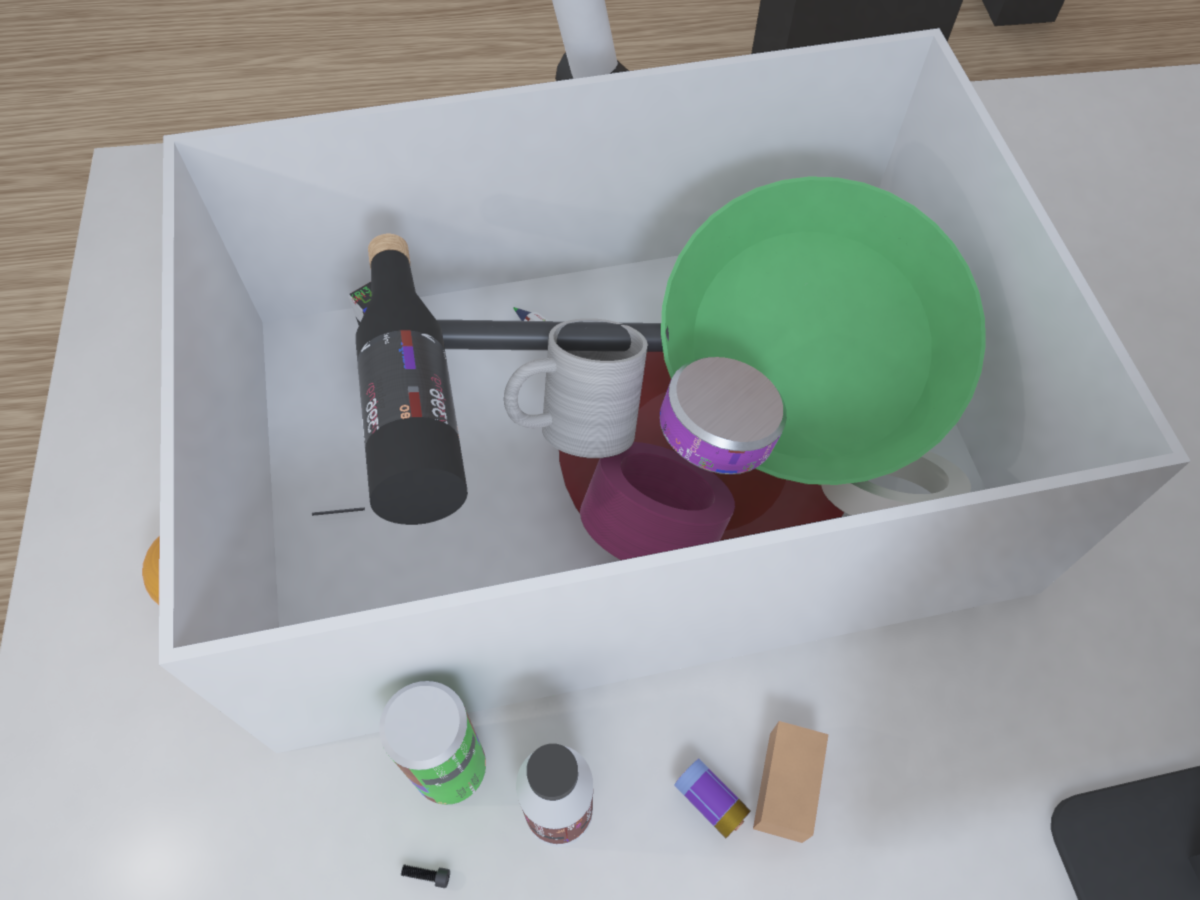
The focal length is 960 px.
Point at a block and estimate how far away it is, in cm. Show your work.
Pixel: (791, 782)
Edges: (782, 837), (801, 727)
Apparent span = sqrt((801 - 782)^2 + (837 - 727)^2) = 112 px
Real span ≈ 7.3 cm
Distance = focal length * real span / apparent span = 960 * 7.3 / 112 = 62.6 cm
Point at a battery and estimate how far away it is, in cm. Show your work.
Pixel: (712, 798)
Edges: (685, 771), (739, 826)
Apparent span = sqrt((739 - 685)^2 + (826 - 771)^2) = 77 px
Real span ≈ 5.0 cm
Distance = focal length * real span / apparent span = 960 * 5.0 / 77 = 62.3 cm
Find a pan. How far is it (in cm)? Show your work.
Pixel: (811, 322)
Edges: (685, 245), (961, 414)
Apparent span = sqrt((961 - 685)^2 + (414 - 245)^2) = 324 px
Real span ≈ 24.0 cm
Distance = focal length * real span / apparent span = 960 * 24.0 / 324 = 71.1 cm
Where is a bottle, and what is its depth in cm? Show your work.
Pixel: (406, 397)
Edges: (359, 383), (448, 375)
Apparent span = sqrt((448 - 359)^2 + (383 - 375)^2) = 89 px
Real span ≈ 5.7 cm
Distance = focal length * real span / apparent span = 960 * 5.7 / 89 = 61.5 cm
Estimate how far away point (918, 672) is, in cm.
73.6
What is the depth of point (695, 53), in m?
2.021
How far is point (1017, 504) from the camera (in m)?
0.578
